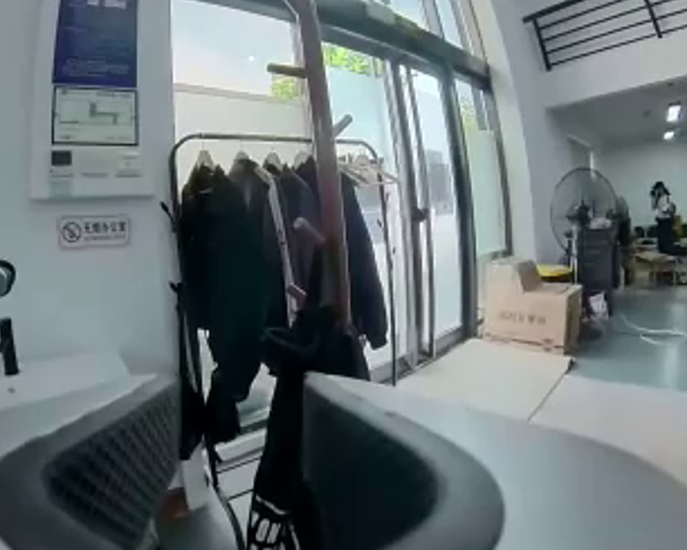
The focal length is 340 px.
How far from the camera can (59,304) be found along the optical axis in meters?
0.847

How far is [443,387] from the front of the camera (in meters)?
2.377

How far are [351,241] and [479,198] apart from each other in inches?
98.12

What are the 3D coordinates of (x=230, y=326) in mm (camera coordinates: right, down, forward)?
(-347, 171, 1031)

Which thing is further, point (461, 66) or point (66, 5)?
point (461, 66)

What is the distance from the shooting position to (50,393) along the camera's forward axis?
2.237ft

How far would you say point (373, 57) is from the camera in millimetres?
2235

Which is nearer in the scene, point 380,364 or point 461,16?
point 380,364

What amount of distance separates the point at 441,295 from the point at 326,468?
9.537ft

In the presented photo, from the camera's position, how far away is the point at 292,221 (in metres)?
1.110

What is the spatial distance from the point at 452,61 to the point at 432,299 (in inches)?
85.15

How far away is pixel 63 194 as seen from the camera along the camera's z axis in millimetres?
800

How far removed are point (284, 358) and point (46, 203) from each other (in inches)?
37.49

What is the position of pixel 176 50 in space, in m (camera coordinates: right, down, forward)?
(-0.768, -1.098, 1.279)

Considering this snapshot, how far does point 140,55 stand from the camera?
0.891m

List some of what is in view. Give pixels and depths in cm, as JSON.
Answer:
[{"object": "bag", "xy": [281, 510], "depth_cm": 44.4}]

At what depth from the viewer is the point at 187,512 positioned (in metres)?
1.210

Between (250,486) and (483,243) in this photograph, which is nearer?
(250,486)
